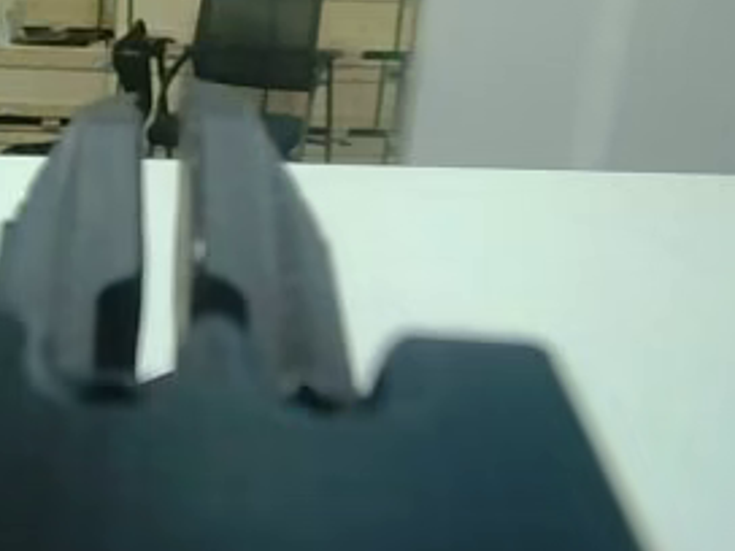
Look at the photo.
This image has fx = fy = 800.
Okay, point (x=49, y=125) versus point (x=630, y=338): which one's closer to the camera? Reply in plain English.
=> Closer: point (x=630, y=338)
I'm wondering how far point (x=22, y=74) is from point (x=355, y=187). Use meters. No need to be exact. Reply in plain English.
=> 2.2 metres or so.
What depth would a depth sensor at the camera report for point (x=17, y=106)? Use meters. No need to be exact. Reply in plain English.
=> It's 2.5 metres away.
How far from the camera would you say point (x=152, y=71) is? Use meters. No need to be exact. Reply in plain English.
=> The camera is 2.6 metres from point (x=152, y=71).
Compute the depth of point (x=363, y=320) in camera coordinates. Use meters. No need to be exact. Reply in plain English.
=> It's about 0.4 metres away.
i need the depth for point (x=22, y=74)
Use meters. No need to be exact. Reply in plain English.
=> It's roughly 2.5 metres from the lens.
